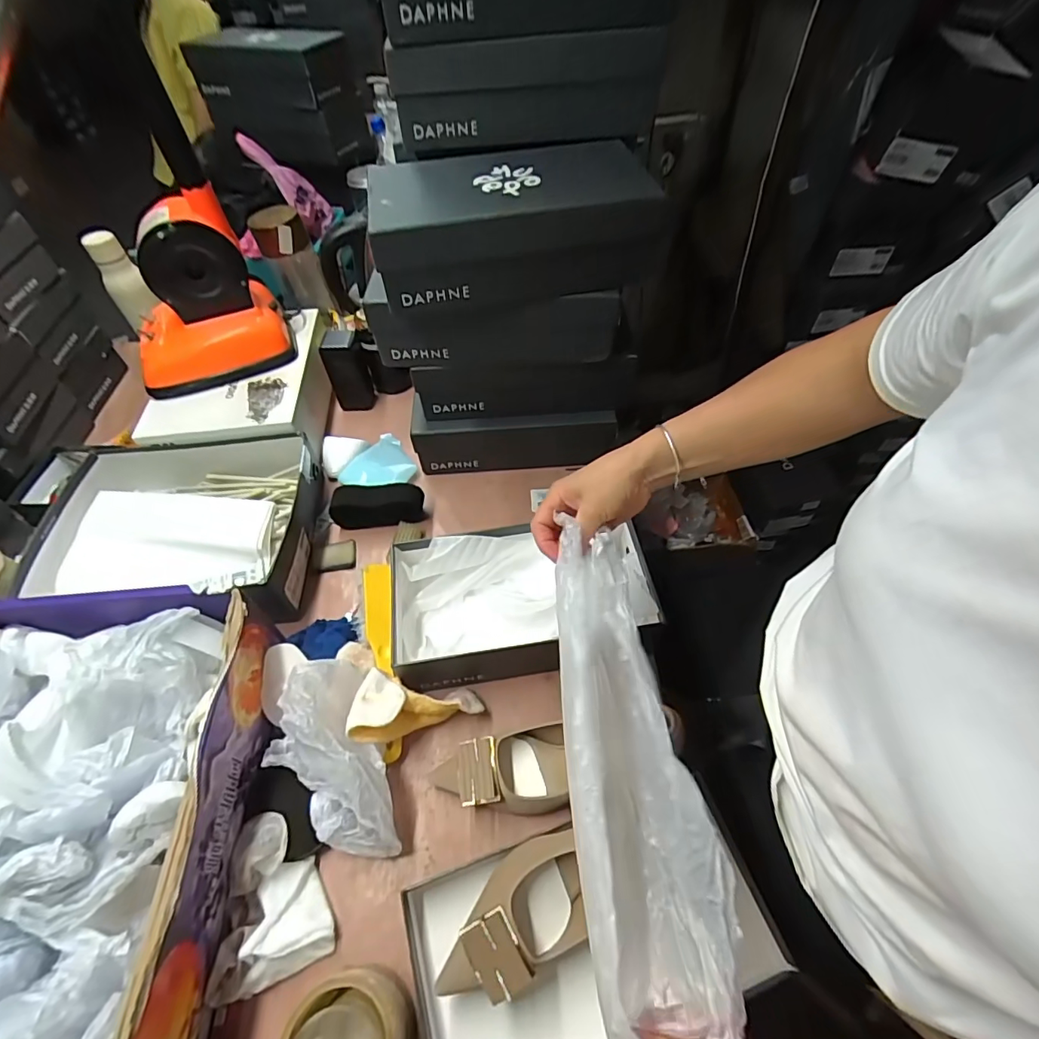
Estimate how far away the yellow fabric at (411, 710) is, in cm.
54.5
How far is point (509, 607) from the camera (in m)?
0.57
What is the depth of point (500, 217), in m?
0.53
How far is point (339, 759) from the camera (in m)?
0.45
